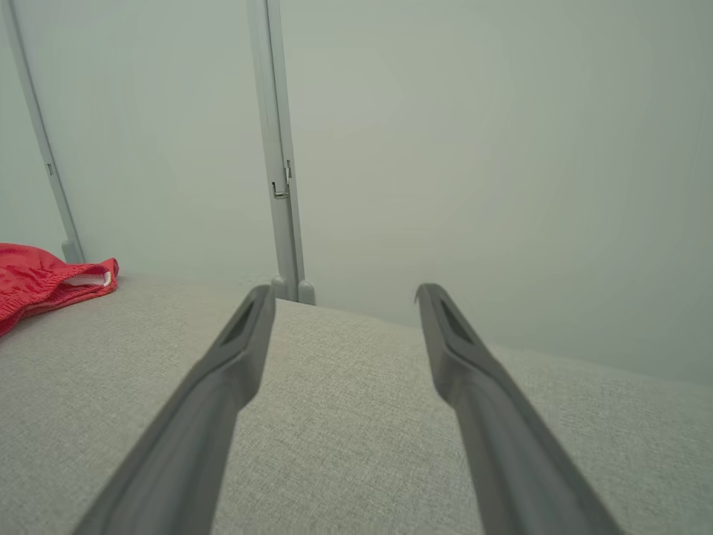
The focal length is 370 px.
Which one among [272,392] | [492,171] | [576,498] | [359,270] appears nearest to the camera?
[576,498]

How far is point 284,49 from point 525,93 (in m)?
0.399

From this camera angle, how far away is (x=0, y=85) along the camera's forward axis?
3.170ft

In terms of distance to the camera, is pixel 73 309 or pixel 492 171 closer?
pixel 73 309

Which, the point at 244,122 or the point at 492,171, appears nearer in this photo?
the point at 492,171

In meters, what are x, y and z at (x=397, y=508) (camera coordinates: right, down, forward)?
(0.021, 0.121, 0.185)

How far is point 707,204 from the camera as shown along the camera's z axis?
0.426 meters

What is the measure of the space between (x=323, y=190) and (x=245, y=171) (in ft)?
0.615

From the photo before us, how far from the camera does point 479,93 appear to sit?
50.3cm

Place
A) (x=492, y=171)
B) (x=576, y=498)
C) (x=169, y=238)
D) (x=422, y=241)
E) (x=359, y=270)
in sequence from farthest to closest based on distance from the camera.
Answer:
(x=169, y=238) > (x=359, y=270) > (x=422, y=241) > (x=492, y=171) > (x=576, y=498)

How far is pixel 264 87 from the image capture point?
65.8cm

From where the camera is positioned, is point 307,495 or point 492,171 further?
point 492,171

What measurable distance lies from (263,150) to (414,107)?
0.310m

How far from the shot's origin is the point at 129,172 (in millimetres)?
918

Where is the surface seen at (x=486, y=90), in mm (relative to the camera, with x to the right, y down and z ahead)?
(174, -237, 498)

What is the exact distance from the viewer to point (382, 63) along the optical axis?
1.807 ft

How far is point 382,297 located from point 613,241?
359 millimetres

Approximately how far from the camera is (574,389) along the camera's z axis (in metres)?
0.272

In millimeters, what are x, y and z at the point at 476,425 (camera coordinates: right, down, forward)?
(23, 31, 72)

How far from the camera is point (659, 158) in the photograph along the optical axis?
0.434 meters

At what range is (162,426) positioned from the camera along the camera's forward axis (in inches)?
2.56

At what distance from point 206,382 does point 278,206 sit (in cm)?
68.9

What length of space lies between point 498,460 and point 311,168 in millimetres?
657
